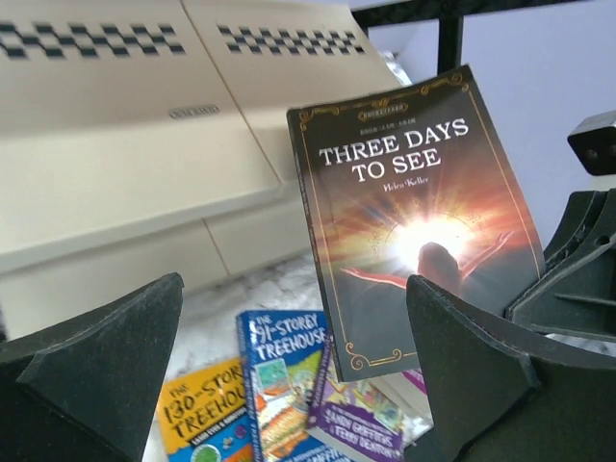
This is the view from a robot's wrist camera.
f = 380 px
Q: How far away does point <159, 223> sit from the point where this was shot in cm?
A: 26.9 cm
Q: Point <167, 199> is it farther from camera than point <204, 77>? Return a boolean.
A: false
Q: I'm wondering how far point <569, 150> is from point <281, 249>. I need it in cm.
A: 58.8 cm
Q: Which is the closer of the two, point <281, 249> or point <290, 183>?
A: point <290, 183>
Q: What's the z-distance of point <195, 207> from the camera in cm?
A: 27.7 cm
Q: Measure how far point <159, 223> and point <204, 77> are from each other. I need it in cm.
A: 15.4 cm
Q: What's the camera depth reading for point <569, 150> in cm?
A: 70.7 cm
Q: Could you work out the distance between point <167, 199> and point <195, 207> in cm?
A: 2.0 cm
